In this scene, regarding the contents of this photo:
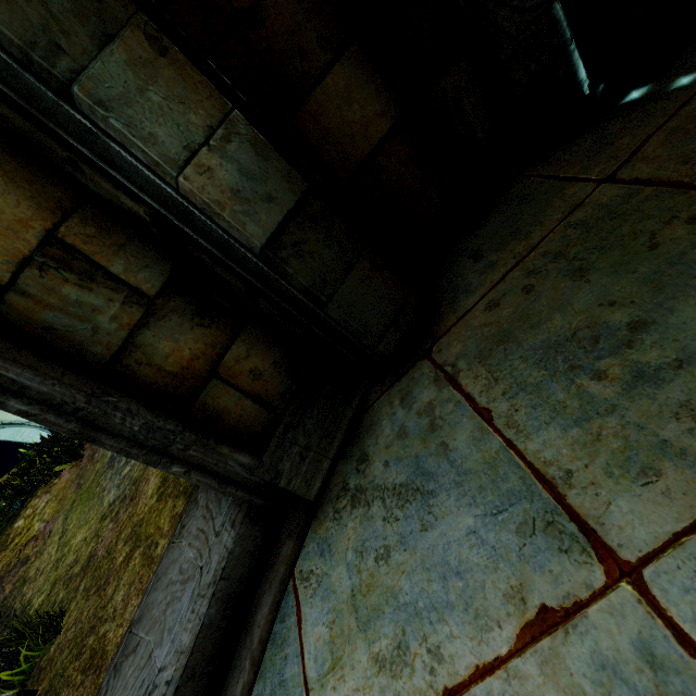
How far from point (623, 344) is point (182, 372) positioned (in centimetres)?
173

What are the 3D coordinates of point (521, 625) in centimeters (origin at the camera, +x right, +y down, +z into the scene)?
(46, 74, 93)

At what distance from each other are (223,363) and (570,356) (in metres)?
1.48

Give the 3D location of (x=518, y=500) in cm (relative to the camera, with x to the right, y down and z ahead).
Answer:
(54, 49, 111)

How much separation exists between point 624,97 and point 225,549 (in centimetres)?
303

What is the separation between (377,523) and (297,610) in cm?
52

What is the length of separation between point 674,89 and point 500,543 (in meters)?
2.12

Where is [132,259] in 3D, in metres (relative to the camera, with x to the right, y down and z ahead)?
(-0.92, -0.38, 1.48)

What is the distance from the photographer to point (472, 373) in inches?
59.5

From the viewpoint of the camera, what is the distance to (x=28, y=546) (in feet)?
18.5

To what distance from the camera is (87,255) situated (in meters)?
1.39

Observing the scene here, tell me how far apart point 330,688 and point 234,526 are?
0.78m

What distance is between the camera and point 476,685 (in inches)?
36.6

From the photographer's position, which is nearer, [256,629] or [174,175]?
[174,175]

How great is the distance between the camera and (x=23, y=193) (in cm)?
128

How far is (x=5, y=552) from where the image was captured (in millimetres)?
5902

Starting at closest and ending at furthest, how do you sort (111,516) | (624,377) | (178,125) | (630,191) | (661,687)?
1. (661,687)
2. (624,377)
3. (178,125)
4. (630,191)
5. (111,516)

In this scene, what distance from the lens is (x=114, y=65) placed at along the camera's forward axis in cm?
108

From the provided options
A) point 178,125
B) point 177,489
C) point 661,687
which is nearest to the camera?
point 661,687

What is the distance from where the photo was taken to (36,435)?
31.7 feet

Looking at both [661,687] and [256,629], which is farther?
[256,629]

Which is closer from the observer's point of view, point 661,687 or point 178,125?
point 661,687

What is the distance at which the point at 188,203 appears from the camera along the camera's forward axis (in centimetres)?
130
